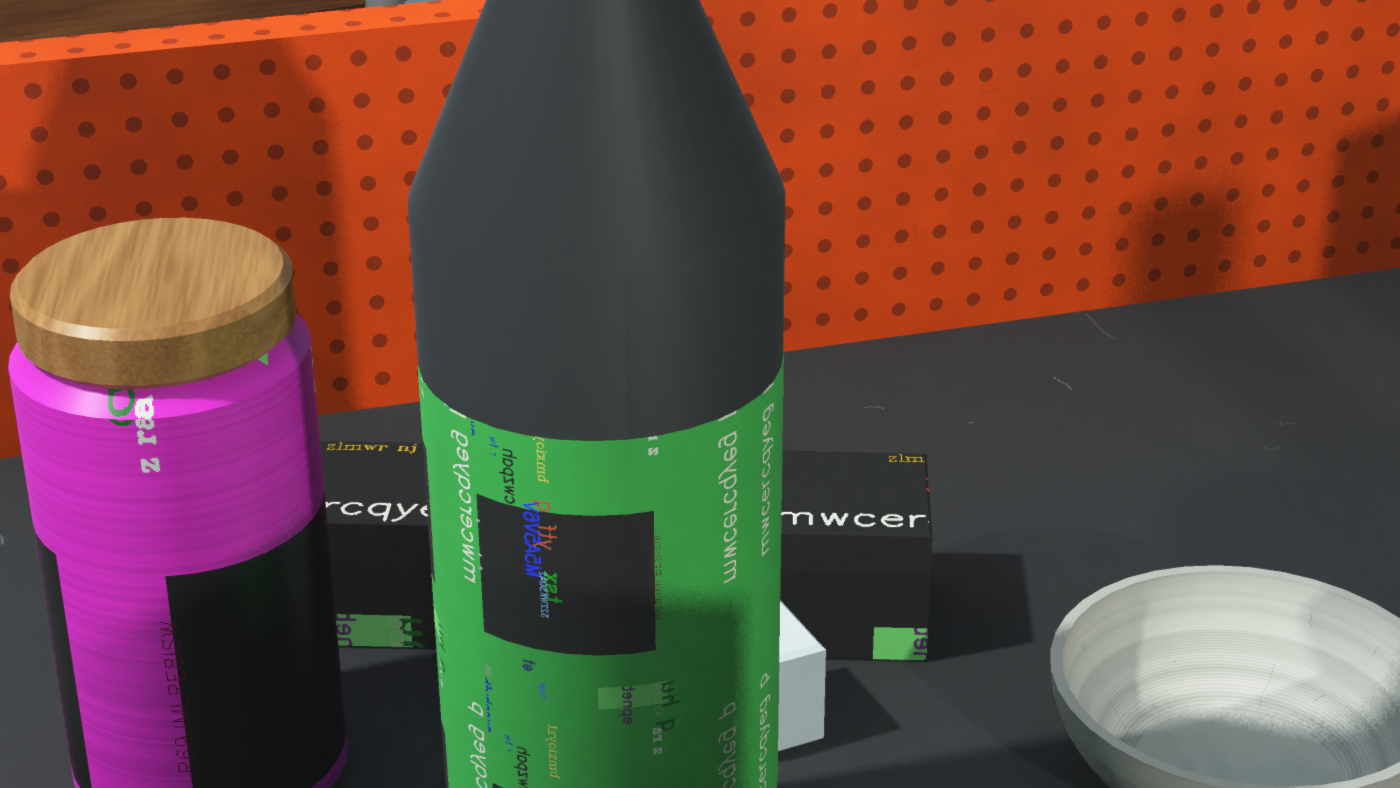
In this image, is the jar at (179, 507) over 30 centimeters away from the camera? Yes
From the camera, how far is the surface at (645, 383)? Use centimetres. 46.1
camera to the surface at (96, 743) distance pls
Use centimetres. 57.7
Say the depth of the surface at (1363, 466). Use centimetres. 75.6
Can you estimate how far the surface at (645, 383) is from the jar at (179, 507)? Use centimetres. 13.6
